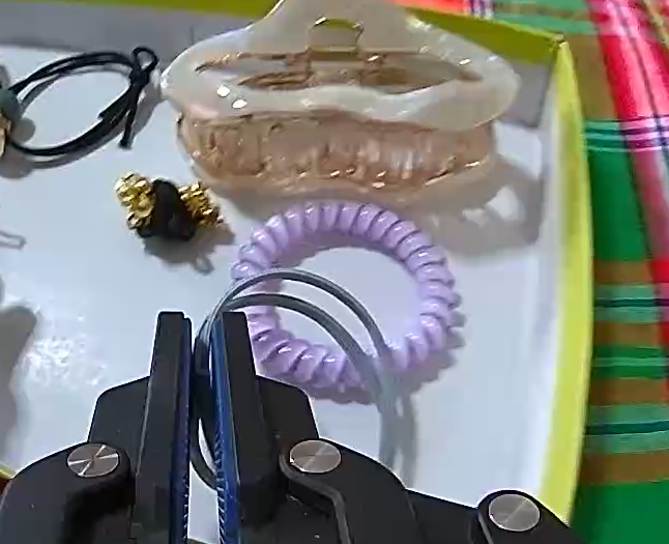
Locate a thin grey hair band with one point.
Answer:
(303, 278)

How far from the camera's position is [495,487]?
0.13 metres

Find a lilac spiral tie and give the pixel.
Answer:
[407,245]

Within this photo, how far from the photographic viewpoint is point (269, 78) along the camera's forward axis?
15.7cm

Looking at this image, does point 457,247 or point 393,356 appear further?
point 457,247

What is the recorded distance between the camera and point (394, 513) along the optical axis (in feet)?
0.25

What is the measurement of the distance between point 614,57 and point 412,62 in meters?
0.11

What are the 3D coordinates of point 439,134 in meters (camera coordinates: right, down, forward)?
(0.026, -0.032, 0.152)

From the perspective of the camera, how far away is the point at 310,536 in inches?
2.98

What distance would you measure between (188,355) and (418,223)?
0.268ft

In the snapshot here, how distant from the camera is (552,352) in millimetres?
134

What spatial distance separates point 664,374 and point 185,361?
0.393ft

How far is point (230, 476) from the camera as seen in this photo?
0.264 ft

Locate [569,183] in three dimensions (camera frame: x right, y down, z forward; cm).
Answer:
(5.9, -1.9, 15.0)

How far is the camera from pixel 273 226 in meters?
0.16

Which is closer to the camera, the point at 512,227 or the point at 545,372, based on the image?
the point at 545,372

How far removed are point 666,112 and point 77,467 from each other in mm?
210

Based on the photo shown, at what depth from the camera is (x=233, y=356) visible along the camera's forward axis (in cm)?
10.5

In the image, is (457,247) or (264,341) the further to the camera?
(457,247)
